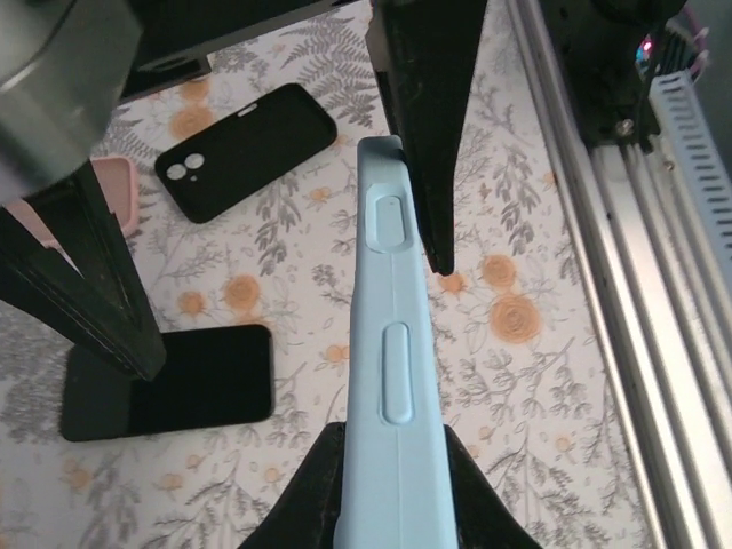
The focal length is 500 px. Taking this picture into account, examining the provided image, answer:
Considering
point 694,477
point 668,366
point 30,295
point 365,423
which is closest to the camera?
point 365,423

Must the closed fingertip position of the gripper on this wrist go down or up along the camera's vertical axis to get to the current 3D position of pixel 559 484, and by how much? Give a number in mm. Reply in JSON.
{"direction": "down", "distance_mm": 109}

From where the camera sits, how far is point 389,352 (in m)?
0.07

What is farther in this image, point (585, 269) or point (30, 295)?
point (585, 269)

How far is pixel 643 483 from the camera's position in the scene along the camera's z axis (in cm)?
33.4

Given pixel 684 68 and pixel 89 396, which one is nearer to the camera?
pixel 89 396

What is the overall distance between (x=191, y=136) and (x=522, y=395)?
34.5 centimetres

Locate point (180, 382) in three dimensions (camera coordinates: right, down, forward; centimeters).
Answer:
(-13.3, 7.7, 35.7)

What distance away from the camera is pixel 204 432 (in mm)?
349

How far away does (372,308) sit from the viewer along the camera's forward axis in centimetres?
7.9

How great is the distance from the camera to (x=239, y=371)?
1.183ft

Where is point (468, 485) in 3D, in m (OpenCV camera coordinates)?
(0.014, 0.028, 0.066)

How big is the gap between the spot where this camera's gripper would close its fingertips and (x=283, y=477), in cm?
27.1

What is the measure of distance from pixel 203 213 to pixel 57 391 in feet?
0.56

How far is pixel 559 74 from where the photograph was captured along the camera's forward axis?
0.47 m

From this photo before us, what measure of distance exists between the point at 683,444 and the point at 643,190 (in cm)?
20.8

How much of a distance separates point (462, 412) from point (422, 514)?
308 mm

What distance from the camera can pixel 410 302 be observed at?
0.259 ft

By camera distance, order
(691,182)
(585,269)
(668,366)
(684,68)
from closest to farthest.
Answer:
(668,366), (585,269), (691,182), (684,68)

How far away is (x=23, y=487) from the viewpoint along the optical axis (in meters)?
0.34

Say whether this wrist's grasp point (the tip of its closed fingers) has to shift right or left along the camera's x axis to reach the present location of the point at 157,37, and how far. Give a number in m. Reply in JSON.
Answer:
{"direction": "left", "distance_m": 0.044}

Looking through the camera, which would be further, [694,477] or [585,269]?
[585,269]

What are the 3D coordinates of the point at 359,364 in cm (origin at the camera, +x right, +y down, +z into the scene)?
(-0.1, 1.3, 7.3)

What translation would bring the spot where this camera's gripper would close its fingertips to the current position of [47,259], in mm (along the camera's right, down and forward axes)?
(-83, -38, 28)

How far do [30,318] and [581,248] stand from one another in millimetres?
438

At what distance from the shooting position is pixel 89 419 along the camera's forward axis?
34.8 centimetres

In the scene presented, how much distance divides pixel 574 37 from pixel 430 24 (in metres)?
0.43
